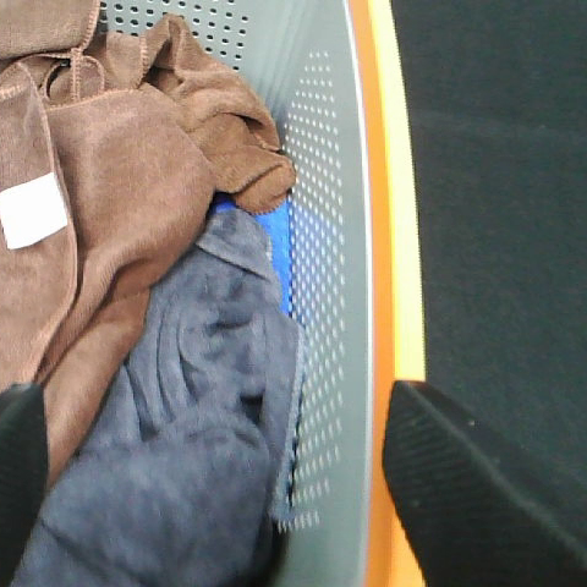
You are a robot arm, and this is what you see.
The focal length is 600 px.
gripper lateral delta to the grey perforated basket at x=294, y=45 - Right by 5.3 centimetres.
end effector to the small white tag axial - 17.3 centimetres.
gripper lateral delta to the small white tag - Left by 8.2 centimetres.
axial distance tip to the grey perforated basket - 29.6 centimetres.
